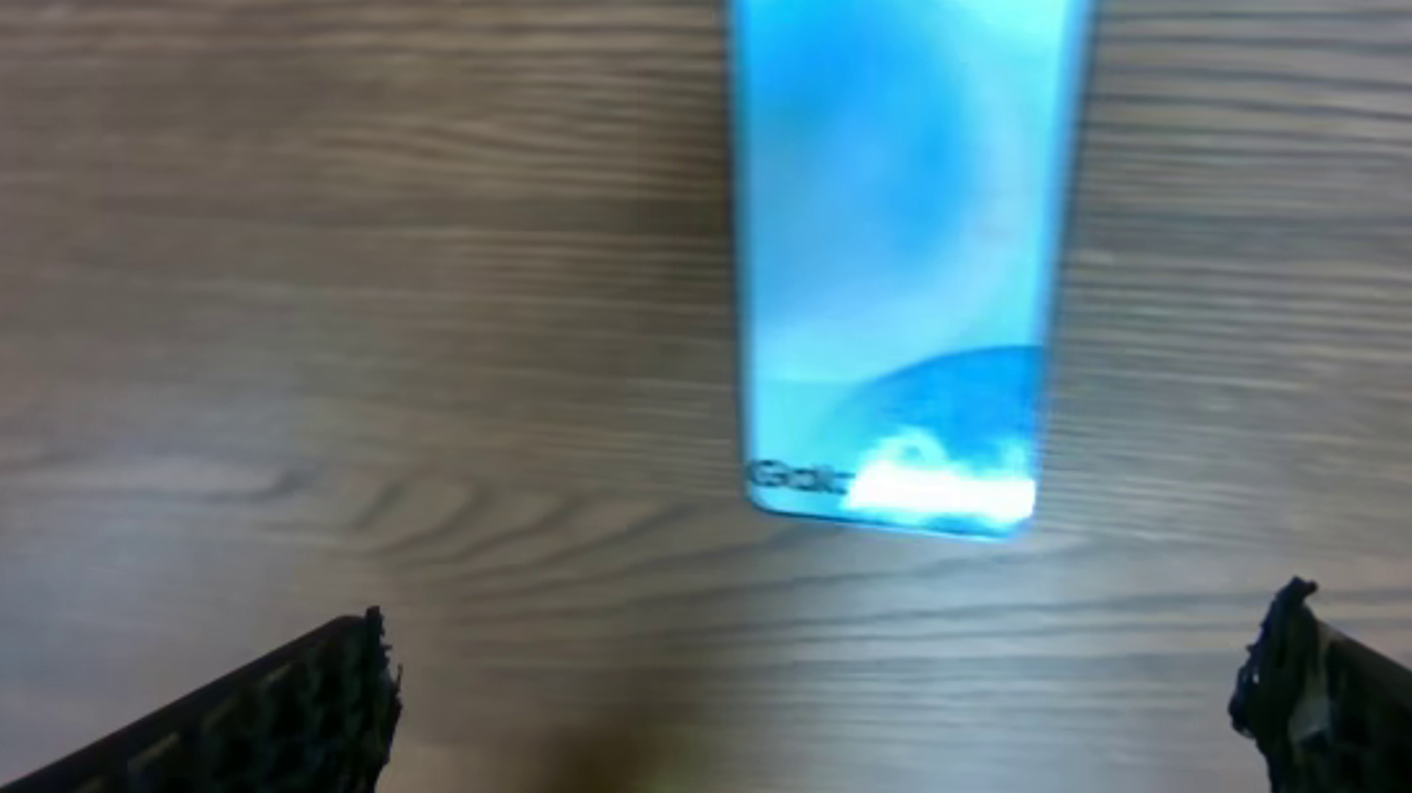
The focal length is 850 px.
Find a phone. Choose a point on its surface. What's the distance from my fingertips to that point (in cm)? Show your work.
Where the fingertips would meet: at (786, 666), depth ≈ 9.5 cm
Phone: at (911, 1), depth ≈ 17.4 cm
Ahead = object depth − fingertip depth = 17.4 − 9.5 = 7.9 cm
Right of the fingertips ≈ 2.5 cm
Down from the fingertips ≈ -10.9 cm
Straight-line distance = √(ahead² + right² + down²) = √(7.9² + 2.5² + (-10.9)²) = 13.7 cm
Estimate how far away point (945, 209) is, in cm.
19.0
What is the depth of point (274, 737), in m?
0.07
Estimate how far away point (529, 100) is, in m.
0.21
